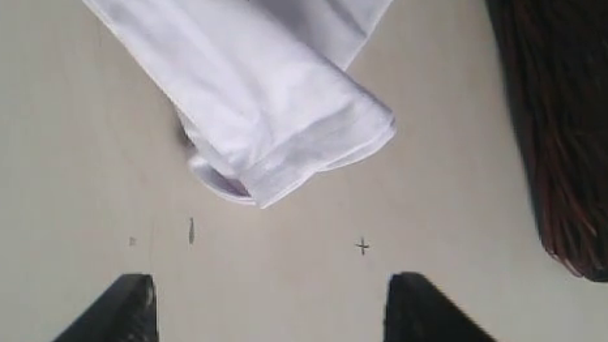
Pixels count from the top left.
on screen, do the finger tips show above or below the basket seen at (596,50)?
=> In the shot, the finger tips are below the basket seen at (596,50).
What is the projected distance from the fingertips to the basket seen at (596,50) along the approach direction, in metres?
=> Something like 0.24 m.
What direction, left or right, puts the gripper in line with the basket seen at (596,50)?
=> Right, judging by the image.
